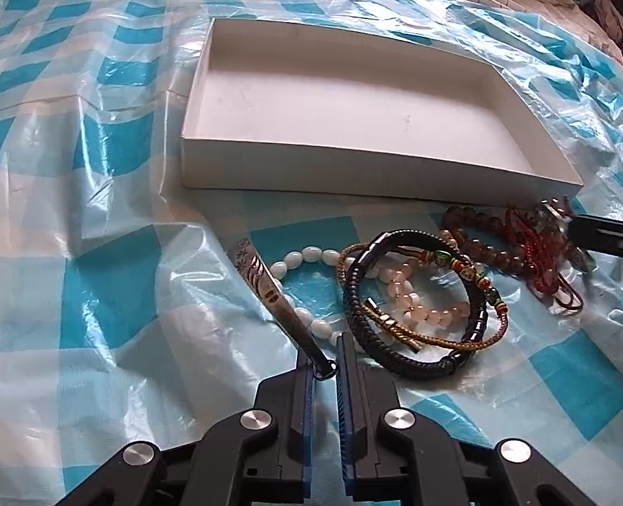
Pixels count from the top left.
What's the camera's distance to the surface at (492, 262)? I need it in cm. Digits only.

21.0

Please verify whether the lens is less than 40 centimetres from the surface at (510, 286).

Yep.

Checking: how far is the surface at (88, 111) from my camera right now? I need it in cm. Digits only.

21.7

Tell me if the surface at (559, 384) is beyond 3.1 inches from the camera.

Yep.

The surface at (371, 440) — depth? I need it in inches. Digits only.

3.0

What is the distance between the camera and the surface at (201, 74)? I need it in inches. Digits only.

9.7

